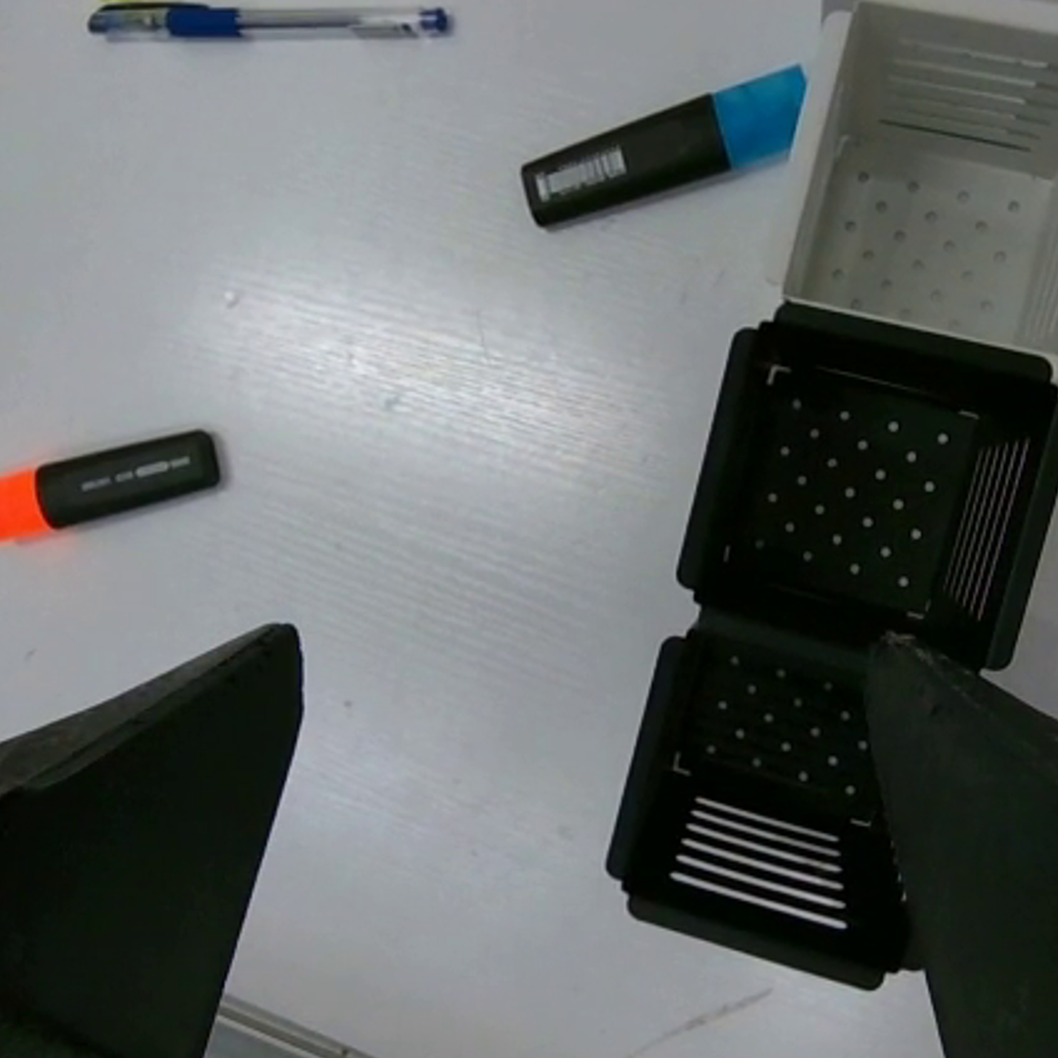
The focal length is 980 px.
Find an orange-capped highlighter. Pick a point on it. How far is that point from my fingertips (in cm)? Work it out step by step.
Where the fingertips would meet: pixel (579, 650), depth ~ 14.9 cm
Orange-capped highlighter: pixel (73, 492), depth ~ 39.0 cm
Forward = object depth - fingertip depth = 39.0 - 14.9 = 24.1 cm
Right of the fingertips ~ -21.2 cm
Down from the fingertips ~ -3.2 cm
Distance = sqrt(forward**2 + right**2 + down**2) = sqrt(24.1**2 + (-21.2)**2 + (-3.2)**2) = 32.3 cm
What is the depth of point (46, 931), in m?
0.08
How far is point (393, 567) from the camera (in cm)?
38.2
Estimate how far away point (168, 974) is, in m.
0.11
